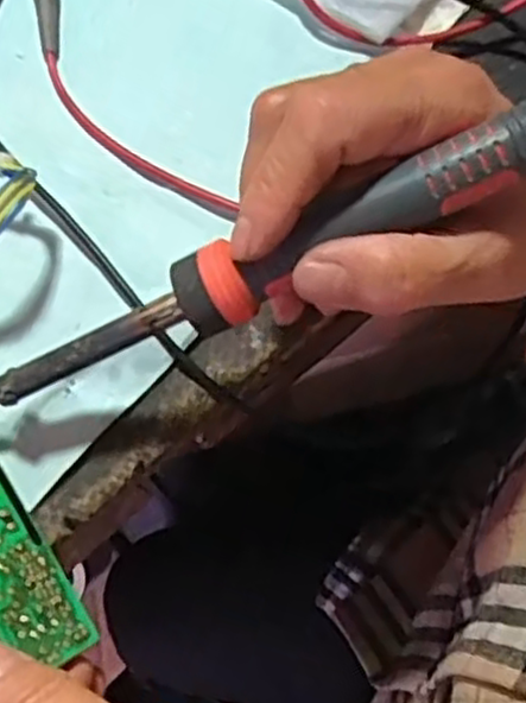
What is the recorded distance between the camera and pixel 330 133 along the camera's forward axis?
0.22 meters

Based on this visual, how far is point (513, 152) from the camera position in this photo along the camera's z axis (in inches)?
8.98

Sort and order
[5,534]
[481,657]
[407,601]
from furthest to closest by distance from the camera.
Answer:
[407,601], [481,657], [5,534]

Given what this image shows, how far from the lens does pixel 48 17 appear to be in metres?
0.34

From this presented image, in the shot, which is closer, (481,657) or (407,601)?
(481,657)

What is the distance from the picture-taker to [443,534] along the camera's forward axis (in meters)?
0.53

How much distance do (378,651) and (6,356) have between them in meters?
0.29

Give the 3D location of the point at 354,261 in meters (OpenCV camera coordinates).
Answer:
(0.025, -0.025, 0.234)

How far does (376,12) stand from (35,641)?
0.839 feet

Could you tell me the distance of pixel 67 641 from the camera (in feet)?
0.87

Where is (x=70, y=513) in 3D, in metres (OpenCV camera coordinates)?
(-0.067, 0.056, 0.290)

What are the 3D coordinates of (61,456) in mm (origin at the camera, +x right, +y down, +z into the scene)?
(-70, 37, 291)

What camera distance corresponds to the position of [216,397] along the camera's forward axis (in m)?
0.30

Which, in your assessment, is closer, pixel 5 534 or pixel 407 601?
pixel 5 534

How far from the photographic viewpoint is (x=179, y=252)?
0.31m

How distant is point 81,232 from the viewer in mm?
312

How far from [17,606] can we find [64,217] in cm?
13.9

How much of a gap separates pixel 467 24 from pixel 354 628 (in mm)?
342

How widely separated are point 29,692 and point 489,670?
15.9 centimetres

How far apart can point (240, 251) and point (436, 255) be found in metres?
0.06

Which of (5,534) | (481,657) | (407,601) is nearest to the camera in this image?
(5,534)

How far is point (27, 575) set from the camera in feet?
0.89

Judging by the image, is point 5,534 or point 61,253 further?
point 61,253
